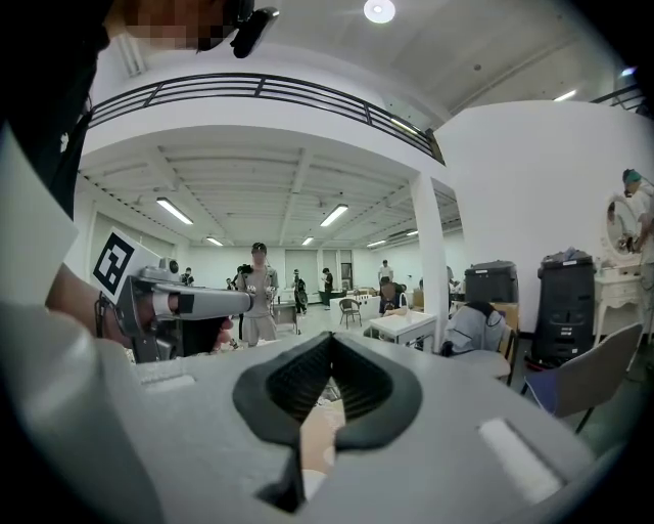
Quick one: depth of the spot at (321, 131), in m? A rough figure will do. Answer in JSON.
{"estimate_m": 1.3}

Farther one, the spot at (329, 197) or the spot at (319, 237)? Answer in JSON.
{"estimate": "spot at (319, 237)"}

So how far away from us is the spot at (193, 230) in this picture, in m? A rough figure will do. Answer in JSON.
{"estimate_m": 3.8}

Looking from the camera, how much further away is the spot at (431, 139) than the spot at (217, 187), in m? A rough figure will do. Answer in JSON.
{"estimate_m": 0.4}

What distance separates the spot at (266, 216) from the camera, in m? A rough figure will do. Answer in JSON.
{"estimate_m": 3.6}

